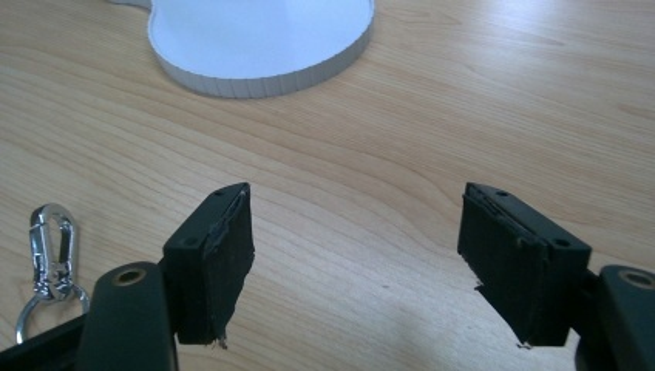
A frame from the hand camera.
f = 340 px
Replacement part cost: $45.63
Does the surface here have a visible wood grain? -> Yes, it does.
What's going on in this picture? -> Two black gripper fingers are held apart over a light wood-grain surface, with a shiny metal clip at the left and a pale, rounded object with a grey edge at the top.
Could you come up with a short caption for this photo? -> Open gripper above a wooden surface
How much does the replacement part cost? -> $45.63
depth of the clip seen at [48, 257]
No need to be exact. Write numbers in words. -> Six inches
